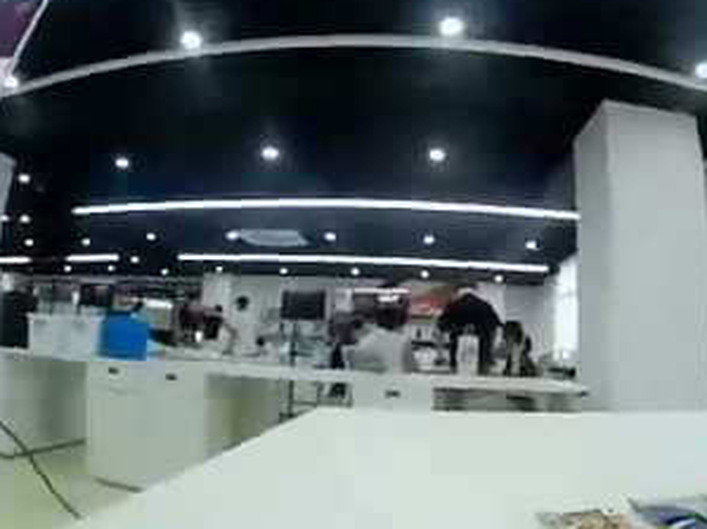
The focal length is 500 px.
Please tell me the depth of the surface at (398, 447) as seen from the camera. Answer in meters.
Roughly 0.60 metres.
How far from the surface at (398, 447) is the surface at (537, 506), in meters?
Close to 0.28 metres.
What depth would a depth sensor at the camera report for the surface at (537, 506), in meters?
Maybe 0.34 metres.
How far away from the viewer does the surface at (653, 116) sit, in meters?
It's roughly 2.69 metres from the lens.
